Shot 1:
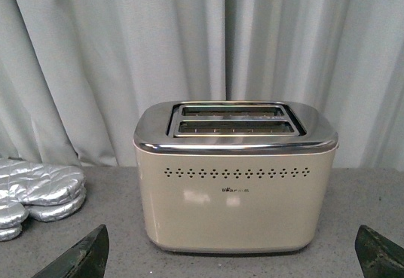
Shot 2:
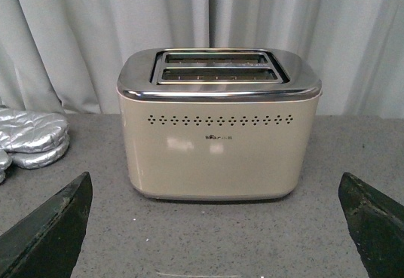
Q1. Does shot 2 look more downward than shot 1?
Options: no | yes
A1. yes

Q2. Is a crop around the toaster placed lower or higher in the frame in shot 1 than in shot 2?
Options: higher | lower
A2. lower

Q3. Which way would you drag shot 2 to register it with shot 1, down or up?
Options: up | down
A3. down

